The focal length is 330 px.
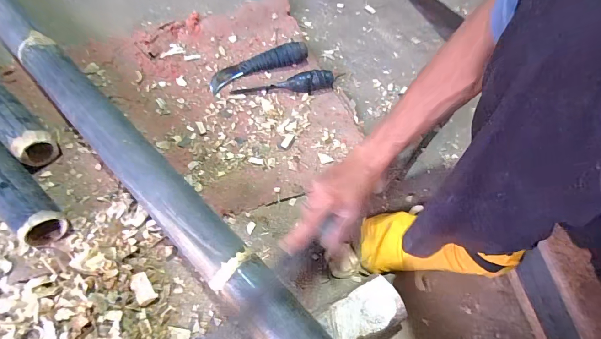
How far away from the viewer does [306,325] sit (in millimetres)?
360

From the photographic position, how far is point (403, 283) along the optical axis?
1.590ft

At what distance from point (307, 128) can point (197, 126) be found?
0.20 m

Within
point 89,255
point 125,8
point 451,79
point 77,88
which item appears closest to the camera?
point 451,79

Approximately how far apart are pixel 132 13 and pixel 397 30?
0.59m

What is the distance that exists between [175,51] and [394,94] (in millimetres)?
453

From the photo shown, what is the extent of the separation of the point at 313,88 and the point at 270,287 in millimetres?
389

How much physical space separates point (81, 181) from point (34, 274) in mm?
149

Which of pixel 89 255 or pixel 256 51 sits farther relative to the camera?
pixel 256 51

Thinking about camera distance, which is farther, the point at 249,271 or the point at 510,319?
the point at 510,319

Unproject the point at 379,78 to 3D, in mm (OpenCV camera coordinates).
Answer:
(163, -187, 671)

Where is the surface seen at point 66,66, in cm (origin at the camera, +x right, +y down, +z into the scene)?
(-39.8, -17.6, 55.4)

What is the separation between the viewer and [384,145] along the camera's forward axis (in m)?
0.41

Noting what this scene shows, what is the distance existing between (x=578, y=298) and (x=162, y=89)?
713mm

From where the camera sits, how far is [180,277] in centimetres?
47.6

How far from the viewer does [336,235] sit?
0.41 metres

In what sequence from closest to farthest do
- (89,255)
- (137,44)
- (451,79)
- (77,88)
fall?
1. (451,79)
2. (89,255)
3. (77,88)
4. (137,44)

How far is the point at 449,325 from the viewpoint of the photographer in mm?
469

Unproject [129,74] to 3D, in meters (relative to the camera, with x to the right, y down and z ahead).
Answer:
(-0.333, -0.185, 0.634)

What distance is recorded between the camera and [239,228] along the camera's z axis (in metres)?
0.52

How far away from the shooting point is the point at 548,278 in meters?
0.43

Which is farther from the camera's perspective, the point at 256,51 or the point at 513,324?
the point at 256,51

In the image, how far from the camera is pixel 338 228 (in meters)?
0.41
